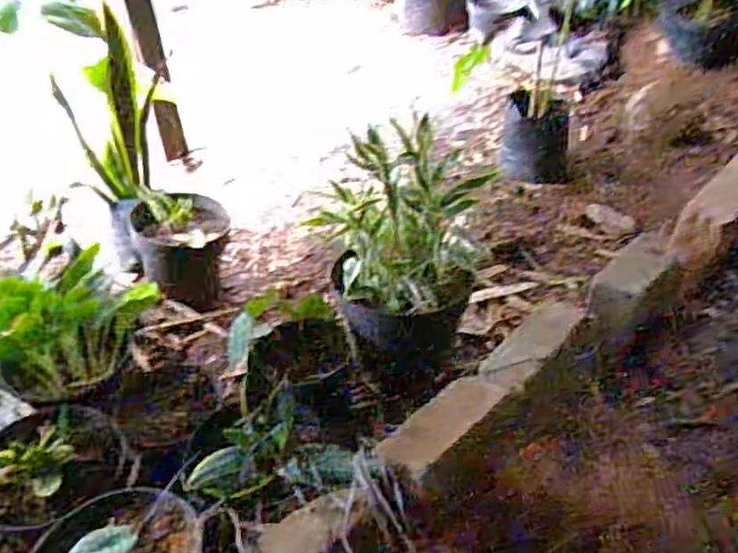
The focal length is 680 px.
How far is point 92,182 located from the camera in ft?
4.13

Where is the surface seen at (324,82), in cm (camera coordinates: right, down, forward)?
(-15.4, -66.9, 236.9)

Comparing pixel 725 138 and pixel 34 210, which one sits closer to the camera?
pixel 34 210

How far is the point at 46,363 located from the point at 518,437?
0.65 metres

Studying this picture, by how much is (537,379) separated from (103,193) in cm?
86.5

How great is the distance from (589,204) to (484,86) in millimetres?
596

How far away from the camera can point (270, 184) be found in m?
1.66

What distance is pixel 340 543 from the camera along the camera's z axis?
723mm

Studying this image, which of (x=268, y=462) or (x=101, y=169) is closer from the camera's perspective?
(x=268, y=462)

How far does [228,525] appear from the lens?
71.2cm

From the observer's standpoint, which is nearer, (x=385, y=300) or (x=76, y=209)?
(x=385, y=300)

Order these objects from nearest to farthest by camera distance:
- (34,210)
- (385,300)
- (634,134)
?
(385,300) < (34,210) < (634,134)

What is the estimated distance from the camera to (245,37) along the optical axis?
272.6 cm

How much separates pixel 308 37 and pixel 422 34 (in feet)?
1.51

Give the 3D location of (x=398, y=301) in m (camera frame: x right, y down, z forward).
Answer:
(0.042, 0.036, 0.970)

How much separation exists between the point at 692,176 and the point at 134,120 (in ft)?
4.24

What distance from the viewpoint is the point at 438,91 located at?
2.04 metres

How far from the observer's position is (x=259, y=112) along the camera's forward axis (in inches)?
91.26

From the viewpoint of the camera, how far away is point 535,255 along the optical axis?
1.31 m

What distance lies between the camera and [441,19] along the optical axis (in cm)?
234.1

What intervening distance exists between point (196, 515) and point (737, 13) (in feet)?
6.88

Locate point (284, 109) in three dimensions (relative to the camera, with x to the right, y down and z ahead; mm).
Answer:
(-285, -561, 2303)

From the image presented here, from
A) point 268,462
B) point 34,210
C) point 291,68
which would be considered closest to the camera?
point 268,462
